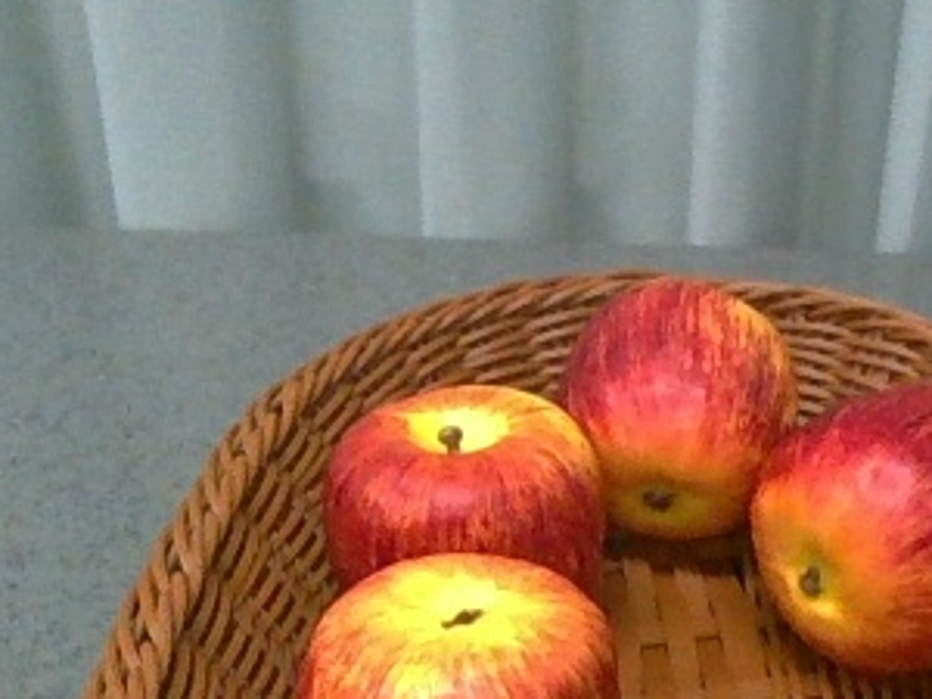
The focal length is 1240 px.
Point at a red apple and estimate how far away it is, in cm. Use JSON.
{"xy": [675, 377], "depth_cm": 34.2}
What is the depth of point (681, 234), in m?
0.68
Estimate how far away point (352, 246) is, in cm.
64.0
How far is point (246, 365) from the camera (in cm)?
51.2
